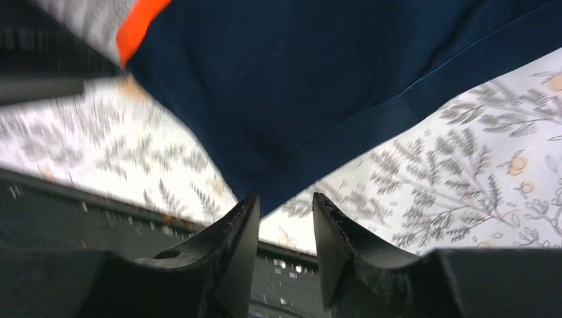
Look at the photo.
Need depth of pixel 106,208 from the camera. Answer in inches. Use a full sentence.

Pixel 106,208 has a depth from the camera of 11 inches.

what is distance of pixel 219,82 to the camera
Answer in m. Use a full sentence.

In this image, the depth of pixel 219,82 is roughly 0.23 metres.

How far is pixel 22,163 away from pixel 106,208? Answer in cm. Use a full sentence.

The straight-line distance between pixel 22,163 and pixel 106,208 is 10 centimetres.

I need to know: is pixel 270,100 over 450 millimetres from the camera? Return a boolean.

False

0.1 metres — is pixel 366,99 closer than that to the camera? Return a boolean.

False

